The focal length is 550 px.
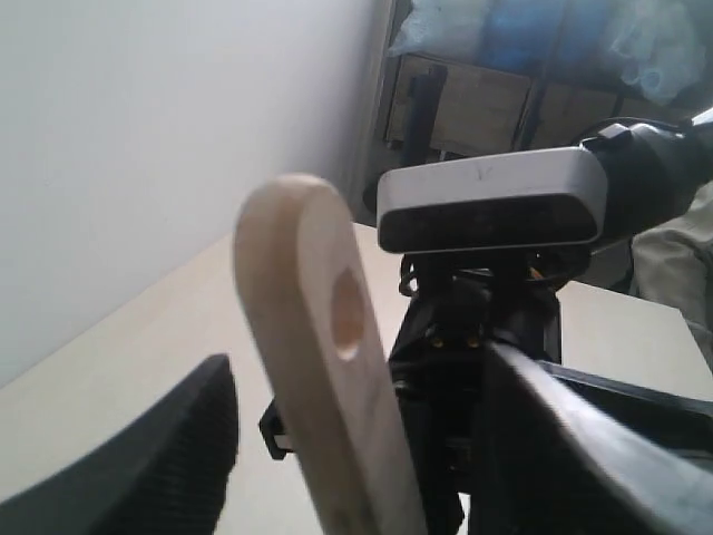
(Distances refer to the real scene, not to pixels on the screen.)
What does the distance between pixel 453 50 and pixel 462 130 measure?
490 millimetres

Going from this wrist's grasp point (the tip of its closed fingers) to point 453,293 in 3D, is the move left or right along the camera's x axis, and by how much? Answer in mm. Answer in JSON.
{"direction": "right", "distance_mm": 37}

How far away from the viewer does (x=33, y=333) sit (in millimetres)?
503

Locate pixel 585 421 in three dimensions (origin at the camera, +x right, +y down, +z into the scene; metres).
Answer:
(0.035, 0.027, 0.083)

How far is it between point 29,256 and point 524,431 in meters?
0.489

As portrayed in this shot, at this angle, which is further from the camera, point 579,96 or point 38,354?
point 579,96

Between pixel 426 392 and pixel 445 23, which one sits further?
pixel 445 23

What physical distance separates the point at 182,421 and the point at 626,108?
12.512 ft

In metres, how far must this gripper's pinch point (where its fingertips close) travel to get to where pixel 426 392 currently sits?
0.068

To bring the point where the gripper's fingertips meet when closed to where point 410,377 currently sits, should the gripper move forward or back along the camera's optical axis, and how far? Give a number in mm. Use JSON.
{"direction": "forward", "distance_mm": 66}

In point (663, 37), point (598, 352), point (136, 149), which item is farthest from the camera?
point (663, 37)

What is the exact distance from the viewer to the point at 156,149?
1.989 feet

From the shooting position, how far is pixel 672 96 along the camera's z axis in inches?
131.33

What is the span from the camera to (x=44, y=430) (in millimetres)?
445

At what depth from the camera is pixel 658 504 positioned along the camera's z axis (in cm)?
6.2

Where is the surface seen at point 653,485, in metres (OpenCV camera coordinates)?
(0.036, 0.029, 0.066)

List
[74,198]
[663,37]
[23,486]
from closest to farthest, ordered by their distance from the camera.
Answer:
[23,486], [74,198], [663,37]

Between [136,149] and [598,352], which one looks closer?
[136,149]

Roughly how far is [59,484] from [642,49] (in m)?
3.827

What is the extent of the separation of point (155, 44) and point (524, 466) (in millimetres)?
571

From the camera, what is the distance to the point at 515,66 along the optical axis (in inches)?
130.95

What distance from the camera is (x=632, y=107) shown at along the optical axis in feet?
11.120

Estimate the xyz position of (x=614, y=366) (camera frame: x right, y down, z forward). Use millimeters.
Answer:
(316, 150, 673)

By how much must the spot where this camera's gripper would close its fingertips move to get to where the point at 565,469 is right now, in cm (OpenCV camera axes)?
(2.9, 0.1, -4.0)

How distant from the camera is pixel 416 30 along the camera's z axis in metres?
3.440

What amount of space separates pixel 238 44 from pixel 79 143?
0.957ft

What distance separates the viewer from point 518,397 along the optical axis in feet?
0.322
